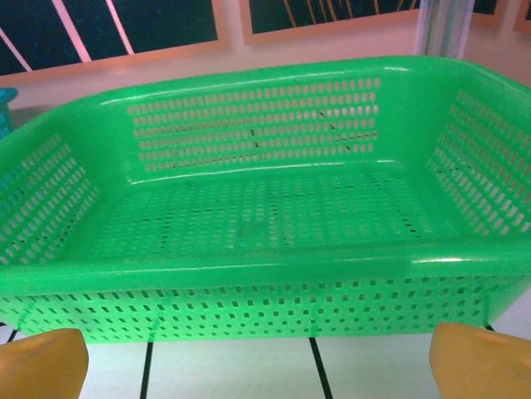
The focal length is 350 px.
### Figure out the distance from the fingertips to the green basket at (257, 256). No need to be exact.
4 centimeters.

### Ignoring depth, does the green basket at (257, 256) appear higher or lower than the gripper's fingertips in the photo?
Higher.

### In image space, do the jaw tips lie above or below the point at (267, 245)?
Below.

